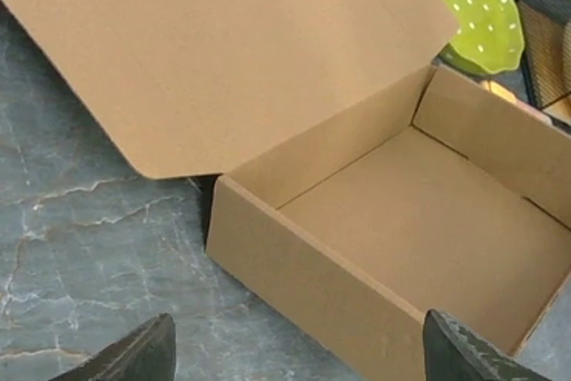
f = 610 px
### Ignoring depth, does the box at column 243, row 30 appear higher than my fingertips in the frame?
Yes

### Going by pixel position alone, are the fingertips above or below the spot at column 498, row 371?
Above

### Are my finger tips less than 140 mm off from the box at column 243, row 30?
No

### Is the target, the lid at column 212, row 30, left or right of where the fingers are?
left

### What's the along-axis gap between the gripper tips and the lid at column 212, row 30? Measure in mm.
262

